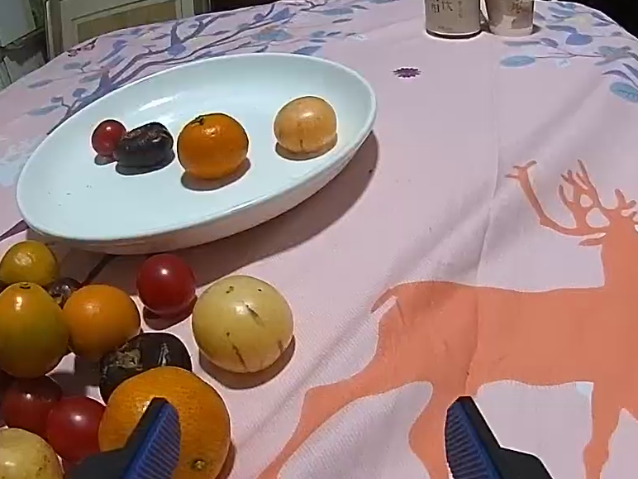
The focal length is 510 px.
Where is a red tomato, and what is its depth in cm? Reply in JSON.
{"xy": [167, 282], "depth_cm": 23.1}
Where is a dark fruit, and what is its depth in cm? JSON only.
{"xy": [148, 349], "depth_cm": 19.9}
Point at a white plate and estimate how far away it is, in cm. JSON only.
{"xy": [74, 200], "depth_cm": 32.8}
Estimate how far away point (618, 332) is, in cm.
19.6
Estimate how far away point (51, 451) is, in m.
0.16
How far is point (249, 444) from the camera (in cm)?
18.0
